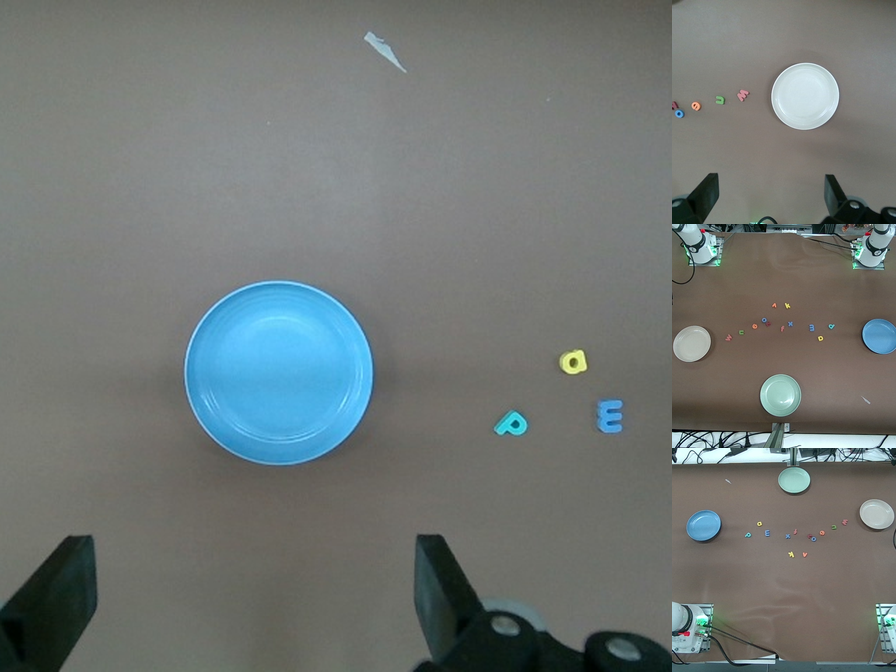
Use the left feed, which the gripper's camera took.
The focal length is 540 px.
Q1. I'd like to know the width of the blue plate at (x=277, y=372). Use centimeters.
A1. 19.8 cm

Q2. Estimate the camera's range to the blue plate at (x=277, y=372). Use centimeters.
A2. 58.8 cm

